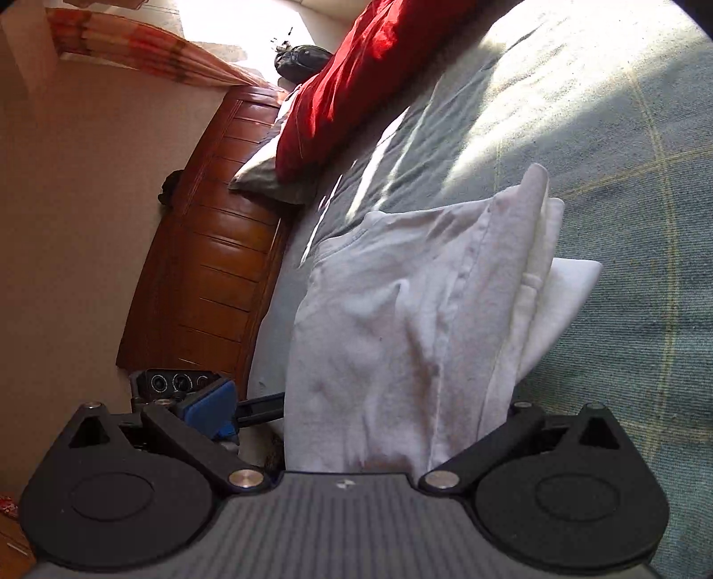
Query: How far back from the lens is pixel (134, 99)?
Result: 120.6cm
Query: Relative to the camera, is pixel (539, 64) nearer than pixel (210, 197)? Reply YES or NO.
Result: YES
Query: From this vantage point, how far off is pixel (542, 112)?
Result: 23.4cm
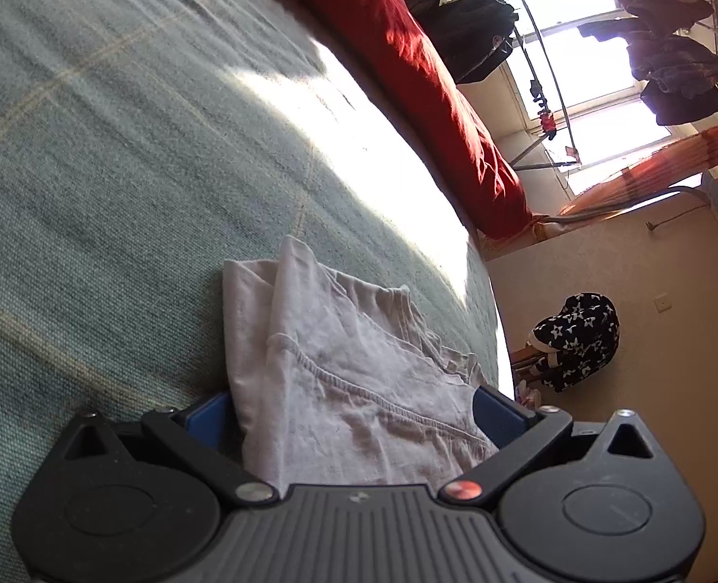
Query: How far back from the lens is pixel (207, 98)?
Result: 17.3cm
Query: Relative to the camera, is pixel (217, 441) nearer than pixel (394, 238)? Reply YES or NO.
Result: YES
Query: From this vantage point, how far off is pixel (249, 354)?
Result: 13.6cm
